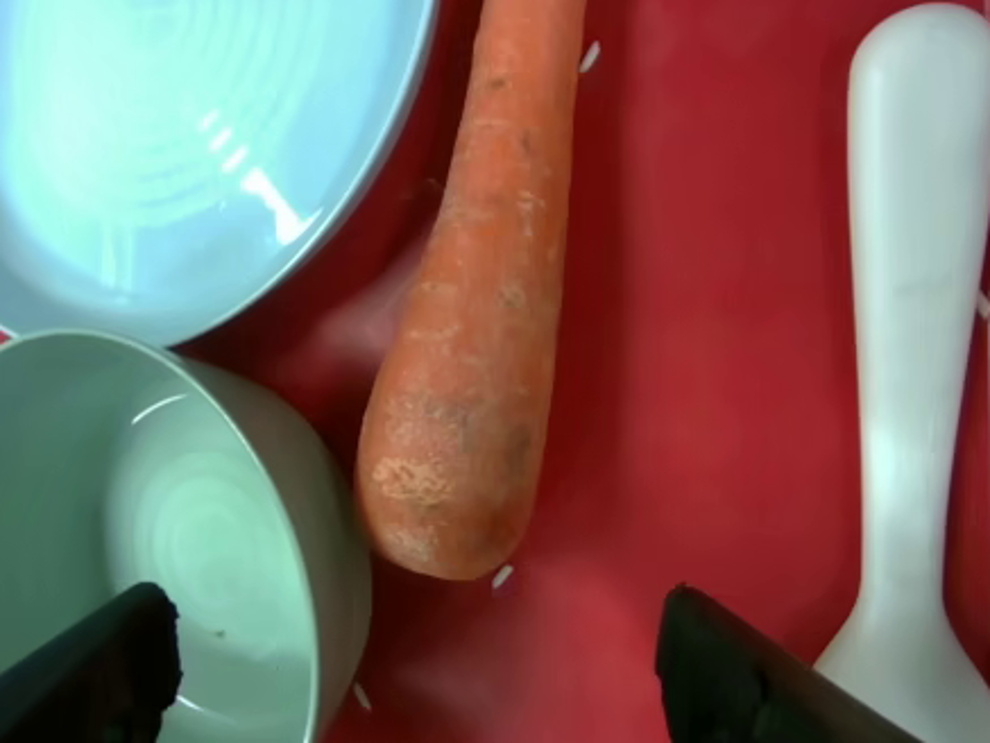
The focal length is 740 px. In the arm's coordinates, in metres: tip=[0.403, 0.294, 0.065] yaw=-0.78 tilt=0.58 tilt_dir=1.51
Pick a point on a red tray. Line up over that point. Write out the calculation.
Red tray: at (701, 481)
Going straight down, the gripper lands at: (506, 542)
Gap right in the picture ≈ 0.033 m
Gap up in the picture ≈ 0.010 m
Picture right, in the arm's axes = (cos(yaw), sin(yaw)) = (cos(-0.78), sin(-0.78)) = (0.711, -0.703)
Picture up, in the arm's axes = (-sin(yaw), cos(yaw)) = (0.703, 0.711)
Move = gap right · picture right + gap up · picture up = 0.033 · (0.711, -0.703) + 0.010 · (0.703, 0.711) = (0.030, -0.016) m
Goal = tip + move = (0.403, 0.294) + (0.030, -0.016) = (0.433, 0.278) m
Distance to move = √(0.030² + (-0.016)²) = 0.034 m
Lined up before the move (within 0.02 m)? 0.034 ≥ 0.02, so no
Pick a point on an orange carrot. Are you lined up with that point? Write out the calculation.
Orange carrot: at (454, 431)
Going straight down, the gripper lands at: (506, 542)
Gap right in the picture ≈ -0.008 m
Gap up in the picture ≈ 0.021 m
Picture right, in the arm's axes = (cos(yaw), sin(yaw)) = (cos(-0.78), sin(-0.78)) = (0.711, -0.703)
Picture up, in the arm's axes = (-sin(yaw), cos(yaw)) = (0.703, 0.711)
Move = gap right · picture right + gap up · picture up = -0.008 · (0.711, -0.703) + 0.021 · (0.703, 0.711) = (0.009, 0.021) m
Goal = tip + move = (0.403, 0.294) + (0.009, 0.021) = (0.412, 0.315) m
Distance to move = √(0.009² + 0.021²) = 0.023 m
Lined up (within 0.02 m)? 0.023 ≥ 0.02, so no
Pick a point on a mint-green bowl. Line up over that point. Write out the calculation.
Mint-green bowl: at (116, 467)
Going straight down, the gripper lands at: (506, 542)
Gap right in the picture ≈ -0.115 m
Gap up in the picture ≈ 0.003 m
Picture right, in the arm's axes = (cos(yaw), sin(yaw)) = (cos(-0.78), sin(-0.78)) = (0.711, -0.703)
Picture up, in the arm's axes = (-sin(yaw), cos(yaw)) = (0.703, 0.711)
Move = gap right · picture right + gap up · picture up = -0.115 · (0.711, -0.703) + 0.003 · (0.703, 0.711) = (-0.080, 0.083) m
Goal = tip + move = (0.403, 0.294) + (-0.080, 0.083) = (0.323, 0.377) m
Distance to move = √((-0.080)² + 0.083²) = 0.115 m
Lined up before the move (within 0.02 m)? 0.115 ≥ 0.02, so no
